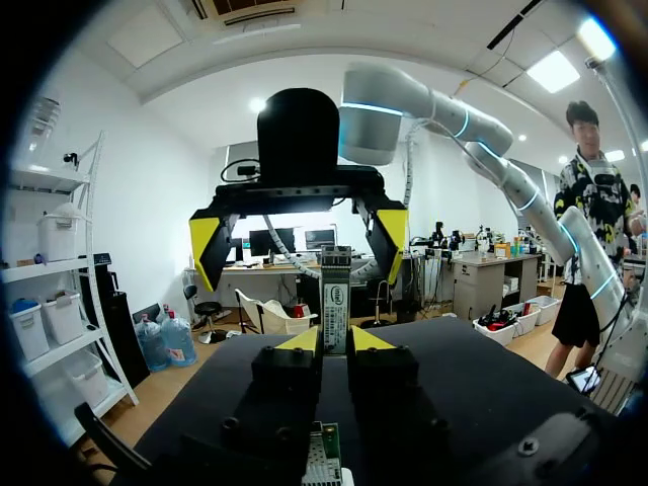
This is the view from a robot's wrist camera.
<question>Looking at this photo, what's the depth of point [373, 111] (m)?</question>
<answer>0.26m</answer>
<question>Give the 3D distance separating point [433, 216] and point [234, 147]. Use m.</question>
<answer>3.24m</answer>
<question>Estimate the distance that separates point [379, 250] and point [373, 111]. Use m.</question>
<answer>0.24m</answer>
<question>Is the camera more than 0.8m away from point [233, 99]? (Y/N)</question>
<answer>Y</answer>
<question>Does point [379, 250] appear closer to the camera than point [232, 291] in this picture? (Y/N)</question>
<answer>Y</answer>
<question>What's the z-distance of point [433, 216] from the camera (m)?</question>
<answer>2.82m</answer>
